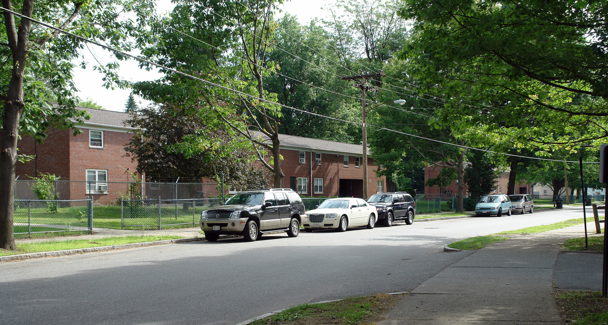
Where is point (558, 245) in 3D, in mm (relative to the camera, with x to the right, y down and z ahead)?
(7147, 2325, 13016)

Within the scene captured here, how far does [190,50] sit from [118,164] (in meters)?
17.6

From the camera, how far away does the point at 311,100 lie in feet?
194

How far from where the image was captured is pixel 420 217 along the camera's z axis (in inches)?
1213

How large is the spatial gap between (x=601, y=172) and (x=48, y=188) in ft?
93.5

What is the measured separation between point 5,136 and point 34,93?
172 inches

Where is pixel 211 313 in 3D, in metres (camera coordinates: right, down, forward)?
(-1.29, 2.09, 6.45)

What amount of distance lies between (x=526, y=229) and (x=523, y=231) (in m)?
1.03

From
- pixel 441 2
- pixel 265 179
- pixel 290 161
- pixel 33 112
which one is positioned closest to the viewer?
pixel 441 2

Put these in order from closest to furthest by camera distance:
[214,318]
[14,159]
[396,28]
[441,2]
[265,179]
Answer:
[214,318], [441,2], [14,159], [265,179], [396,28]

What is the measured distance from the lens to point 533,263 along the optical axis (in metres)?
9.96

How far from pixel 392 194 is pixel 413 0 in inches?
640

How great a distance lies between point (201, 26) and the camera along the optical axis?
73.5 ft

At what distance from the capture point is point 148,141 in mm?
28391

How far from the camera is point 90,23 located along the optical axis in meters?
17.1

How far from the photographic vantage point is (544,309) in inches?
235

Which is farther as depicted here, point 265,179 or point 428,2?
point 265,179

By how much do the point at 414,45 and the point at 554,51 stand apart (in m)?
3.25

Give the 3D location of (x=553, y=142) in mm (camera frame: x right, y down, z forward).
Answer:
(8858, -697, 16453)

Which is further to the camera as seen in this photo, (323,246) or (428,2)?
(323,246)

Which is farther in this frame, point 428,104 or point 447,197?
point 447,197

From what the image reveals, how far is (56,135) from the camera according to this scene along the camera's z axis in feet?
111

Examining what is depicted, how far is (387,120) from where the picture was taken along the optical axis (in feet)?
126
